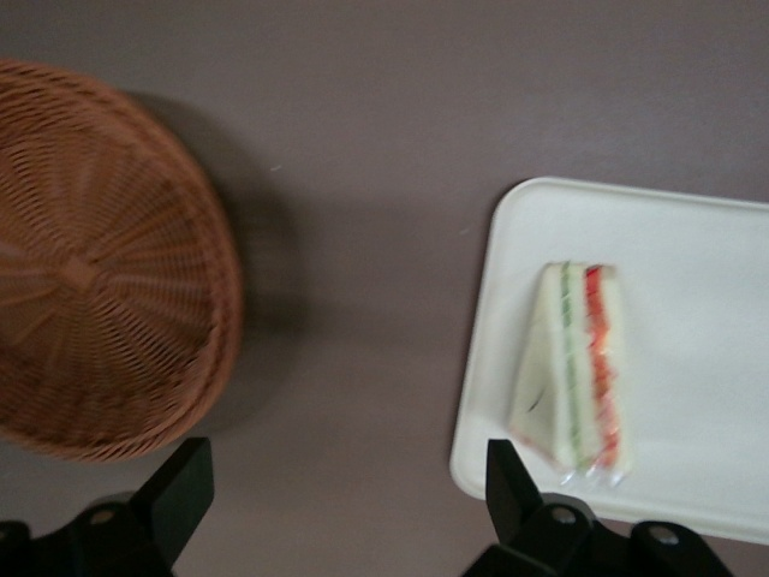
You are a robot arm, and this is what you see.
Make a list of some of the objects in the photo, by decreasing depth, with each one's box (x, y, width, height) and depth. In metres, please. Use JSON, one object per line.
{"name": "brown wicker basket", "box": [0, 60, 243, 400], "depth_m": 0.372}
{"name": "white plastic tray", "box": [451, 178, 318, 365], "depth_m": 0.336}
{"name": "wrapped sandwich", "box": [509, 262, 122, 220], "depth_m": 0.297}

